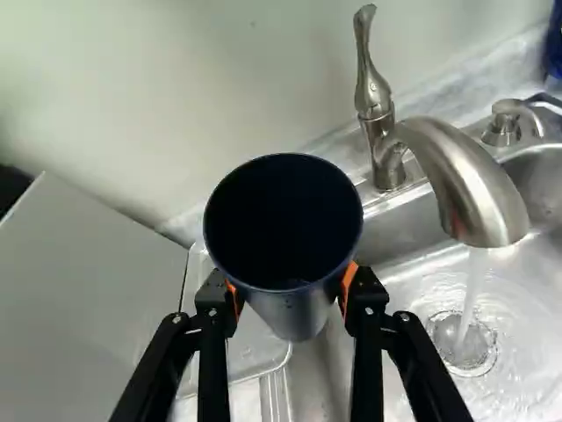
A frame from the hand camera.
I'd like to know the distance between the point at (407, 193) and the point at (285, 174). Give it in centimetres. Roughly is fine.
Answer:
The distance is about 31 cm.
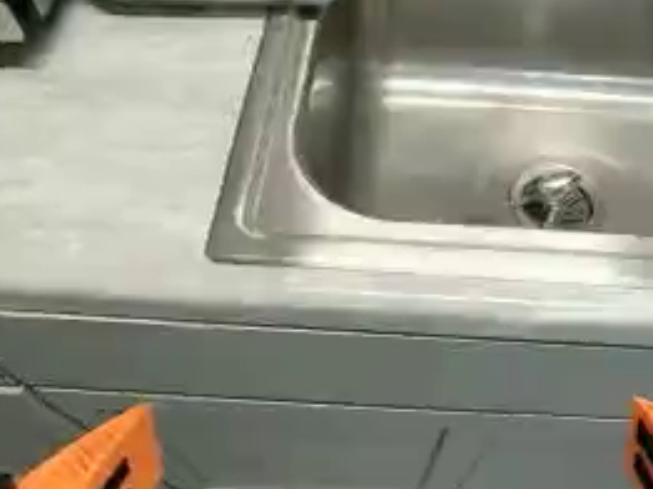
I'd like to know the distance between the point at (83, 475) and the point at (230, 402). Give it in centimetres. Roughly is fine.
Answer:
The distance is about 38 cm.
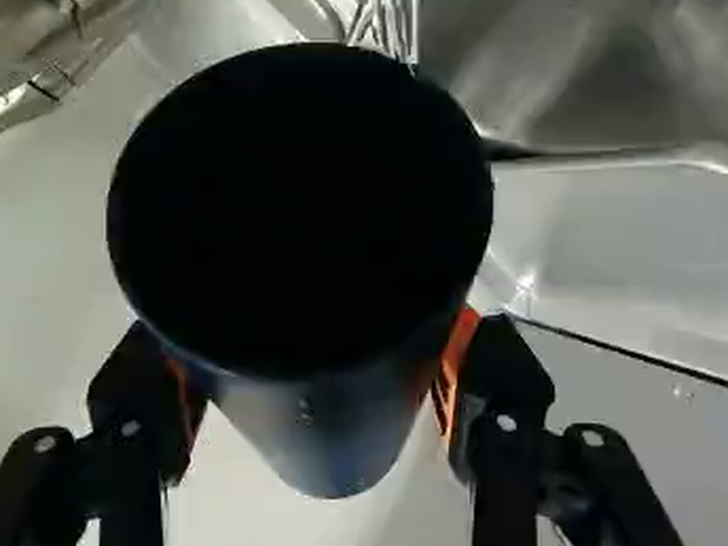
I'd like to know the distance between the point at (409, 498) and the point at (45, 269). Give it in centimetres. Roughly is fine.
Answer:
The distance is about 39 cm.
